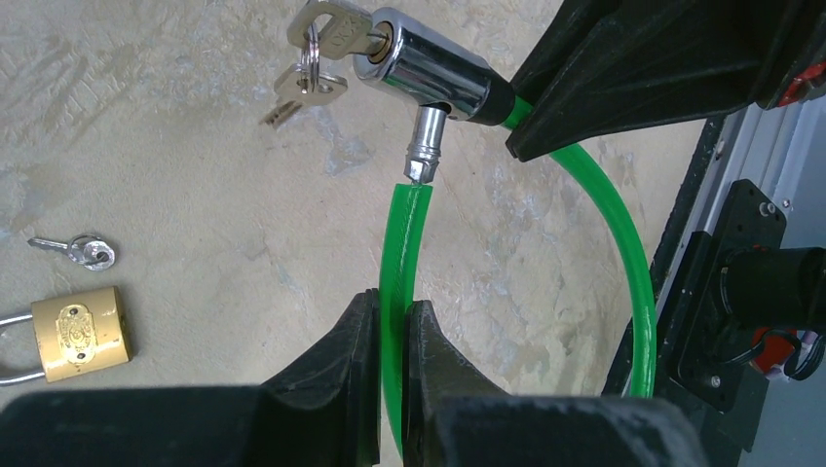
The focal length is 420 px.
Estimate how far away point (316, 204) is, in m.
0.244
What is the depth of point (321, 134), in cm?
25.0
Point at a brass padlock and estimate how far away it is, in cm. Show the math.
Pixel: (78, 320)
Edge pixels: (52, 299), (67, 376)
Size in pixels = sqrt((67 - 52)^2 + (376 - 299)^2) = 78 px
Physical size: about 3.5 cm
Distance from the camera = focal length * physical size / size in pixels = 420 * 3.5 / 78 = 18.8 cm
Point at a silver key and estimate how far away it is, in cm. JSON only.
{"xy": [87, 250], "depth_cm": 19.8}
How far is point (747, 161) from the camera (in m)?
0.398
